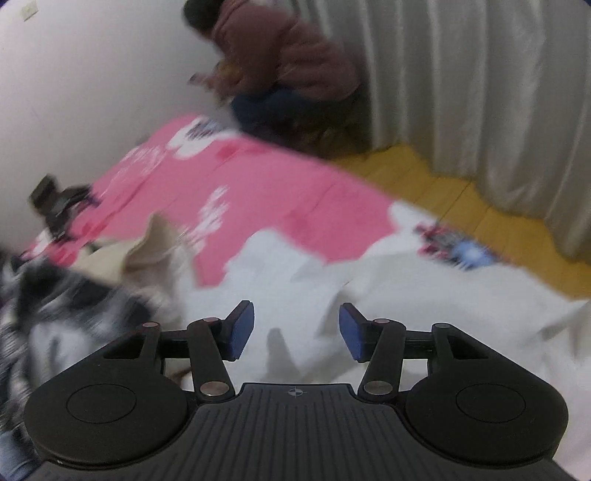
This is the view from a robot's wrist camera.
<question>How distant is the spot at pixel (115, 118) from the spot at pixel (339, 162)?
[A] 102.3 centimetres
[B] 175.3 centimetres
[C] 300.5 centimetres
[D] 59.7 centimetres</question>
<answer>[A]</answer>
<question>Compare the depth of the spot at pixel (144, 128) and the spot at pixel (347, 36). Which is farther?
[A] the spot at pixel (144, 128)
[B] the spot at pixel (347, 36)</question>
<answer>[A]</answer>
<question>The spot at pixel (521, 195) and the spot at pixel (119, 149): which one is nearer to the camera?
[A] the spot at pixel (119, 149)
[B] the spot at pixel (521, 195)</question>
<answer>[B]</answer>
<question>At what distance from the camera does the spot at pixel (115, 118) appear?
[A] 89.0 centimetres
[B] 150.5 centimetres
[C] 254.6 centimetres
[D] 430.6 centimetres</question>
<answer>[A]</answer>
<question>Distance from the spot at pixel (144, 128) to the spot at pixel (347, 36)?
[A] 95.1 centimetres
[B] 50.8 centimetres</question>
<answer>[A]</answer>
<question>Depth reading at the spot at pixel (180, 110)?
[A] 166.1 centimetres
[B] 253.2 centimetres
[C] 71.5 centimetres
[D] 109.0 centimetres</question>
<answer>[D]</answer>
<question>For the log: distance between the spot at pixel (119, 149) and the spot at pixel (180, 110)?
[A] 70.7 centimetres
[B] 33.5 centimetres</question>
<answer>[B]</answer>
